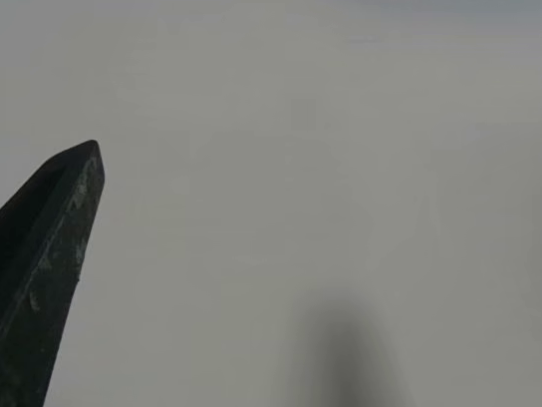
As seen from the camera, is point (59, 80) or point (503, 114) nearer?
point (503, 114)

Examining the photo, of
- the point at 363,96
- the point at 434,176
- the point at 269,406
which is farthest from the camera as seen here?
the point at 363,96

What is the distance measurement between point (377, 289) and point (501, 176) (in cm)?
7.2

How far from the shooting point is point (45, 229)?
0.095m

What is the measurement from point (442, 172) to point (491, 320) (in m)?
0.065

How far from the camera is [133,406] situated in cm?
18.9

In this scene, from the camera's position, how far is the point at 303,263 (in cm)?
21.9

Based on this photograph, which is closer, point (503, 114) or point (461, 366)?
point (461, 366)

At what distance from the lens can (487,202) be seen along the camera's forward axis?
0.763 feet

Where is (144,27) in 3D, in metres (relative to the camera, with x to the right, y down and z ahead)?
(-0.063, -0.089, 0.322)

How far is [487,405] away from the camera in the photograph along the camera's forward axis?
0.182 m

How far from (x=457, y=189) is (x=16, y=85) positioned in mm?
200

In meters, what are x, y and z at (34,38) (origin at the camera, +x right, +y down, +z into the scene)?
(-0.118, -0.082, 0.319)

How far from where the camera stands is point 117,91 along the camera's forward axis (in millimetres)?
287

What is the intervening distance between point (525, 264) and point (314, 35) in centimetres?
15.4

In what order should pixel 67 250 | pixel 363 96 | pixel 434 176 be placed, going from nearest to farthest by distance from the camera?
1. pixel 67 250
2. pixel 434 176
3. pixel 363 96

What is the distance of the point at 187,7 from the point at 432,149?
156 millimetres

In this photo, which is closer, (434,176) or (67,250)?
(67,250)

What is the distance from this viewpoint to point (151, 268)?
0.725 ft

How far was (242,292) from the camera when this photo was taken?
21.2 centimetres

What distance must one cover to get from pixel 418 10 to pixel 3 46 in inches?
8.18

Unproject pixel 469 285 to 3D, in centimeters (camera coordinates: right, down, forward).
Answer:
(6.5, 2.7, 20.9)

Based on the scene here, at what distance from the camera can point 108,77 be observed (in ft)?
0.966
